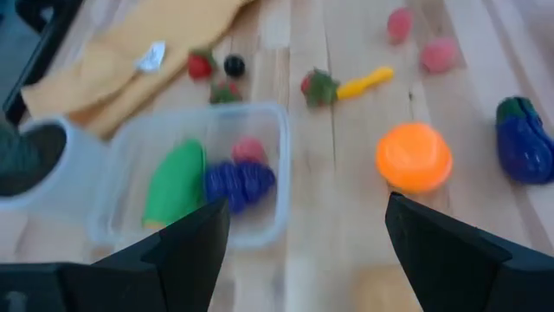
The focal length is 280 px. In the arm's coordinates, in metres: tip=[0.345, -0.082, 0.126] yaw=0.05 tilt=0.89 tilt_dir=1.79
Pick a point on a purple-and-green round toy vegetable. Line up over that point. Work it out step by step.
Purple-and-green round toy vegetable: pixel (524, 142)
Spot straight below the gripper: (327, 265)
Gap right in the picture ~ 0.149 m
Gap up in the picture ~ 0.071 m
Picture right, in the arm's axes = (cos(yaw), sin(yaw)) = (cos(0.05), sin(0.05)) = (0.999, 0.050)
Picture up, in the arm's axes = (-sin(yaw), cos(yaw)) = (-0.050, 0.999)
Move = gap right * picture right + gap up * picture up = 0.149 * (0.999, 0.050) + 0.071 * (-0.050, 0.999) = (0.145, 0.078) m
Target = tip + move = (0.345, -0.082) + (0.145, 0.078) = (0.490, -0.004) m
Length of the move = sqrt(0.145**2 + 0.078**2) = 0.165 m
Lined up to begin with (within 0.02 m)? 0.165 >= 0.02, so no
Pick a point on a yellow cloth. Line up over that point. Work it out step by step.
Yellow cloth: pixel (97, 91)
Spot straight below the gripper: (327, 265)
Gap right in the picture ~ -0.277 m
Gap up in the picture ~ 0.220 m
Picture right, in the arm's axes = (cos(yaw), sin(yaw)) = (cos(0.05), sin(0.05)) = (0.999, 0.050)
Picture up, in the arm's axes = (-sin(yaw), cos(yaw)) = (-0.050, 0.999)
Move = gap right * picture right + gap up * picture up = -0.277 * (0.999, 0.050) + 0.220 * (-0.050, 0.999) = (-0.288, 0.206) m
Target = tip + move = (0.345, -0.082) + (-0.288, 0.206) = (0.057, 0.124) m
Length of the move = sqrt((-0.288)**2 + 0.206**2) = 0.354 m
Lined up to begin with (within 0.02 m)? 0.354 >= 0.02, so no
